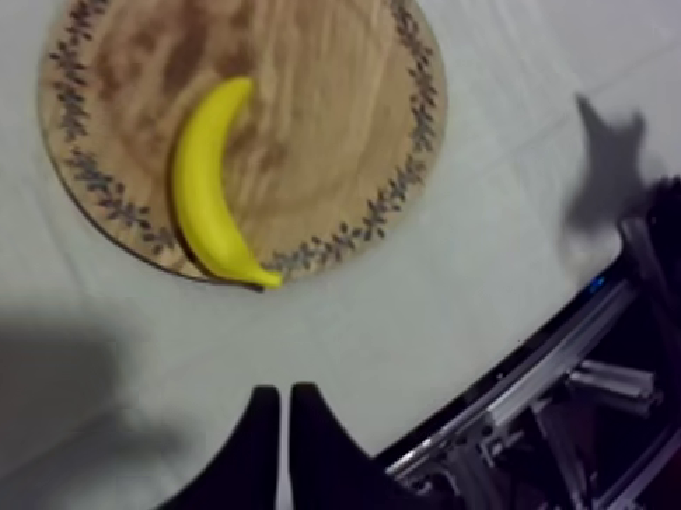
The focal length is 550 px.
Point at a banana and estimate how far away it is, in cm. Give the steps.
Position in the image: (206, 220)
Opposite edges: (206, 97), (234, 280)
Span in pixels = √((234 - 206)² + (280 - 97)²) = 185 px
Actual span ≈ 13.2 cm
Depth = focal length × actual span / span in pixels = 550 × 13.2 / 185 = 39.2 cm
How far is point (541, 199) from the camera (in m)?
0.443
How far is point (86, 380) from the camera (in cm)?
37.3
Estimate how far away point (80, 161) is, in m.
0.374
